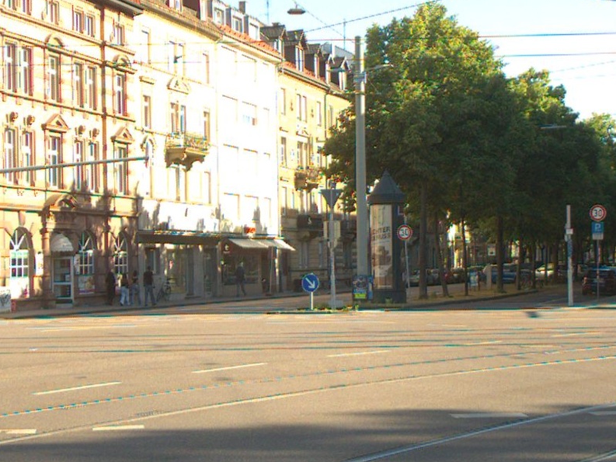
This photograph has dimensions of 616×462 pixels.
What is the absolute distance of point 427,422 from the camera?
37.2 ft

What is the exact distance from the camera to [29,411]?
42.1ft

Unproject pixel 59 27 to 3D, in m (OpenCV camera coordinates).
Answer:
(-11.54, -9.02, 57.88)

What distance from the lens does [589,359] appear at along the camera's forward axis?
1786 centimetres

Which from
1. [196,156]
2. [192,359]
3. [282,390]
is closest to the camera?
[282,390]

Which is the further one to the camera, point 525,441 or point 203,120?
point 203,120

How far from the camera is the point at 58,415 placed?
40.4 feet

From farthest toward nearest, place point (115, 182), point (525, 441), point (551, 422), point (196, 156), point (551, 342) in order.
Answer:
point (196, 156) > point (115, 182) > point (551, 342) > point (551, 422) > point (525, 441)

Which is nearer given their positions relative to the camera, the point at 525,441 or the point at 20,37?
the point at 525,441

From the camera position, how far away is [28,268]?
55.5 meters

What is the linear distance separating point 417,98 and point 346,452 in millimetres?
45419

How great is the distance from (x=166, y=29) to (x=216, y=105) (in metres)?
7.73

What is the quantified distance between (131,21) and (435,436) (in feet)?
186

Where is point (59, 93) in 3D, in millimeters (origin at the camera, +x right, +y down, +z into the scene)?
(-11624, -6131, 58221)

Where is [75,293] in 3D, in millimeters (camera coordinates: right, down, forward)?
(-10833, 2816, 58073)

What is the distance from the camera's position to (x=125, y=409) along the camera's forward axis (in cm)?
1270

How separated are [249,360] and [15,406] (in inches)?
219

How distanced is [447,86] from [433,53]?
2.31 meters

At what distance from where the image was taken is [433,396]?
43.8 feet

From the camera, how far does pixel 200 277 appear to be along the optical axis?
72529 mm

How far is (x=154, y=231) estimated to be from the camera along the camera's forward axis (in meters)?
64.9

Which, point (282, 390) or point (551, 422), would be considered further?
point (282, 390)

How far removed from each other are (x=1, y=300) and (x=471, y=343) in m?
33.9
